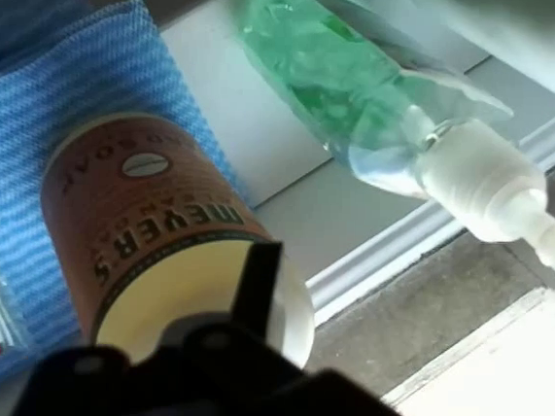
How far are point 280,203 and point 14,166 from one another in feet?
0.392

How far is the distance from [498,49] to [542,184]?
0.223 ft

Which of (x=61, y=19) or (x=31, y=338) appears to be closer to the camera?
(x=61, y=19)

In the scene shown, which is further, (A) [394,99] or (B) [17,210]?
(B) [17,210]

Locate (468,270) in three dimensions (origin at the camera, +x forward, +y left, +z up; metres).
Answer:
(0.411, -0.112, -0.037)

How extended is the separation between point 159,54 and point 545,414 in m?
0.268

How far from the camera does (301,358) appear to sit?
0.705ft

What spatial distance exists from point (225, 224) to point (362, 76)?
64 millimetres

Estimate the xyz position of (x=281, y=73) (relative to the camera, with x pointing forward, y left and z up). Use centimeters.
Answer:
(25.5, -0.2, 4.8)

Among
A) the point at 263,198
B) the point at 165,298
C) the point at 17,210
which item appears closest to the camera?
the point at 165,298

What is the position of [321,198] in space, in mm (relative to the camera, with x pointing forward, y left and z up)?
(338, -21, 4)

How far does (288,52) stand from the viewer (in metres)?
0.253

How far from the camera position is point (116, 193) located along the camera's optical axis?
0.234 metres

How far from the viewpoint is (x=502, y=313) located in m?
0.401

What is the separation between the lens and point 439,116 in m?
0.214

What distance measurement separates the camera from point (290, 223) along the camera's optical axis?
13.23 inches

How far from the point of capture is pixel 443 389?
0.395 metres

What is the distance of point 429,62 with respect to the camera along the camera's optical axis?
23.2cm

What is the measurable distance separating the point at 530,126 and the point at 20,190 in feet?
0.713

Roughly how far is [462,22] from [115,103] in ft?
0.446

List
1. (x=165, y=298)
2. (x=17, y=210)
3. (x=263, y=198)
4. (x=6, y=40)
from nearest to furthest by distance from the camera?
(x=165, y=298)
(x=6, y=40)
(x=17, y=210)
(x=263, y=198)

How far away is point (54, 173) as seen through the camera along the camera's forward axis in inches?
10.60

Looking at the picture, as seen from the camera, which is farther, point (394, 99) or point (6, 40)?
point (6, 40)
